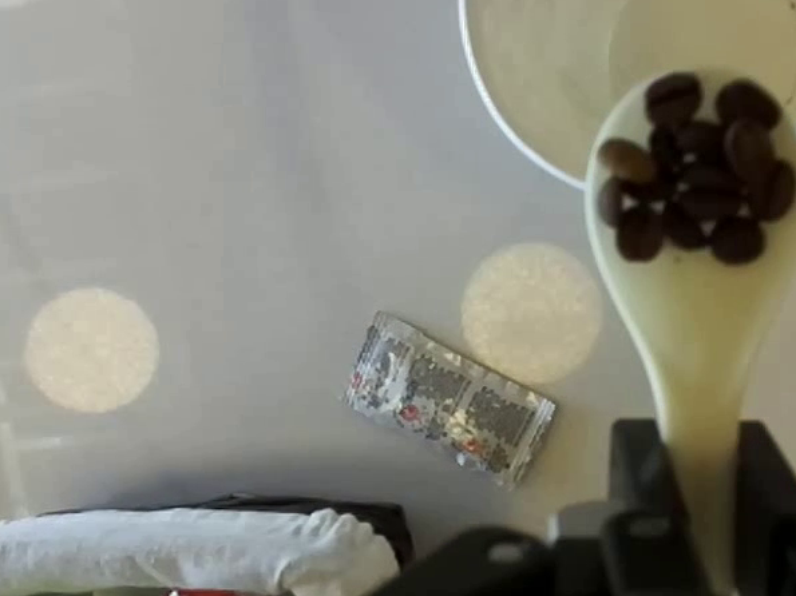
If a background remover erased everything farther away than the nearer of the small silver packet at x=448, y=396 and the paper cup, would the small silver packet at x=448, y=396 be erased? Yes.
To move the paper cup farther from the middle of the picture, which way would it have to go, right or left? Right.
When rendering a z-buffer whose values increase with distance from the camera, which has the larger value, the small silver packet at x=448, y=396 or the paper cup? The small silver packet.
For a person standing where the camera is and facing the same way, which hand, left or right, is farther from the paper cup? Left.
